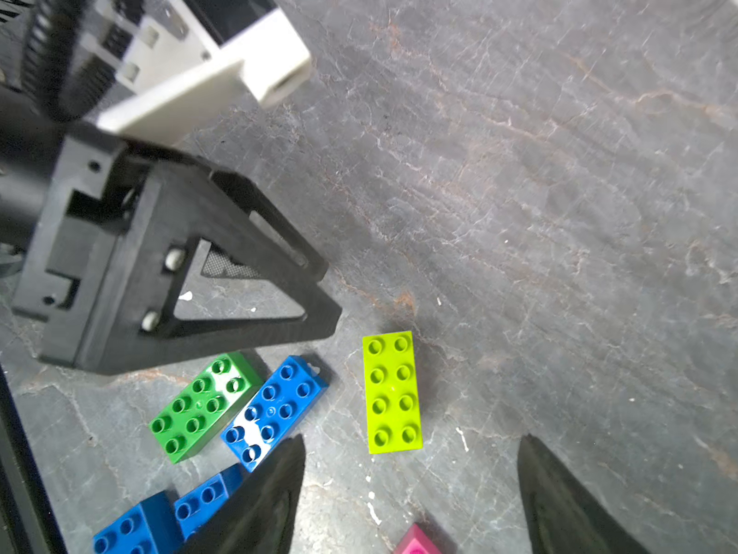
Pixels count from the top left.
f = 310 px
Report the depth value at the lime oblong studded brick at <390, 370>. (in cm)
19.0
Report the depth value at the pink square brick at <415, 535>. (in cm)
18.9
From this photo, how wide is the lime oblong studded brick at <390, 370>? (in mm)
31
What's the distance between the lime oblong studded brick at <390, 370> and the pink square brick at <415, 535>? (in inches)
3.7
